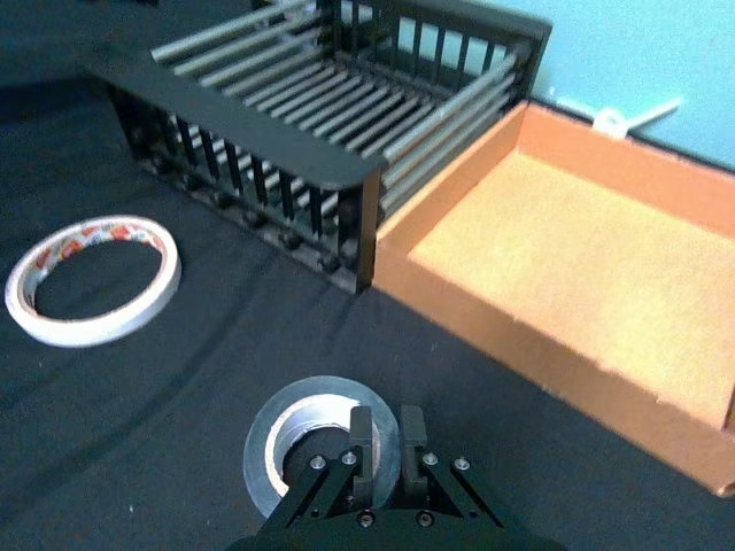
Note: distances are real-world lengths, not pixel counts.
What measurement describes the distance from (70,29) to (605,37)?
0.57m

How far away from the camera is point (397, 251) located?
9.73 inches

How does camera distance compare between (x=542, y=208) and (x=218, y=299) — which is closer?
(x=218, y=299)

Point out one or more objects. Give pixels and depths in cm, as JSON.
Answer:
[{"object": "silver tape", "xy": [302, 445], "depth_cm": 20.5}]

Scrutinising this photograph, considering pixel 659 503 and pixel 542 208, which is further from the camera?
pixel 542 208

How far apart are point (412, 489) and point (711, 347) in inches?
8.30

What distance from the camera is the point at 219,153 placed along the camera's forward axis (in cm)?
34.0

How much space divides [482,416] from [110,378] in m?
0.19

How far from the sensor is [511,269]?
290mm

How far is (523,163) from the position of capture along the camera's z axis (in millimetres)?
368

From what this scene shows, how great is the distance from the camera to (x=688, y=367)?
0.25 meters

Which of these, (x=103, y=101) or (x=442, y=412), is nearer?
(x=442, y=412)

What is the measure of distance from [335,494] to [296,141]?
15.8 centimetres

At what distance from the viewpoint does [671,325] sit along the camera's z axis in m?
0.26

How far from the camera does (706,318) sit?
268mm

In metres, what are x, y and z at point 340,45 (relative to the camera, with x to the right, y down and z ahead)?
(-0.030, -0.236, 0.447)

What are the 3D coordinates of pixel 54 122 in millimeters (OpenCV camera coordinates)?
(-268, -136, 380)

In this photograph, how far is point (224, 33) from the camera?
1.101 feet
